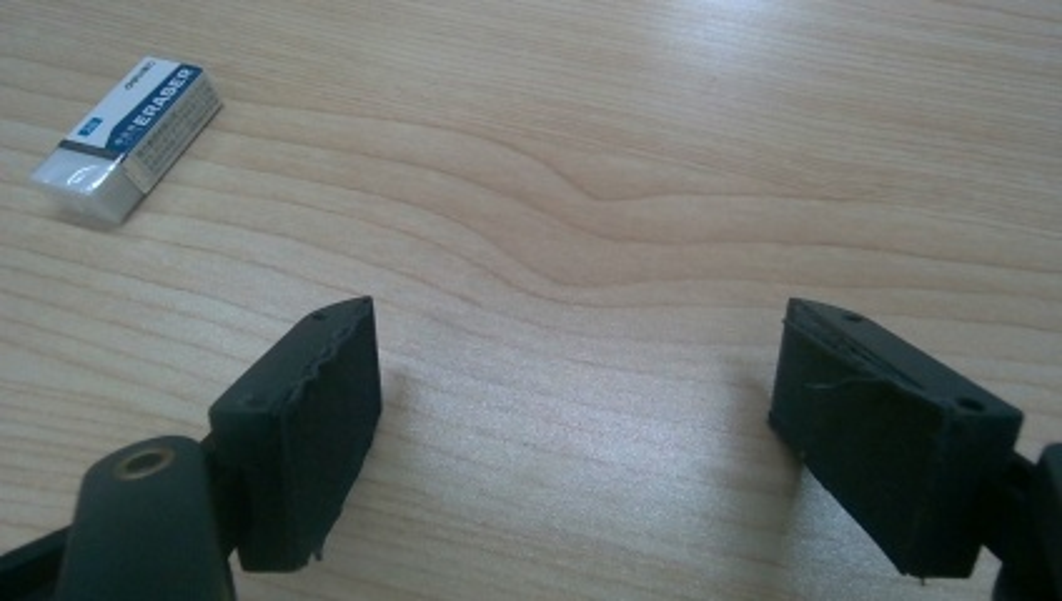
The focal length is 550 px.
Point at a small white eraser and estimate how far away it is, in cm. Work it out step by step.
Pixel: (118, 148)
Edges: (68, 206), (196, 65)
Size in pixels = sqrt((196 - 68)^2 + (206 - 65)^2) = 190 px
Real size: about 4.5 cm
Distance = focal length * real size / size in pixels = 550 * 4.5 / 190 = 13.0 cm
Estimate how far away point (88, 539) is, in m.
0.048
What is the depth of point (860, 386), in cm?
7.0
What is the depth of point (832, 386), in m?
0.075
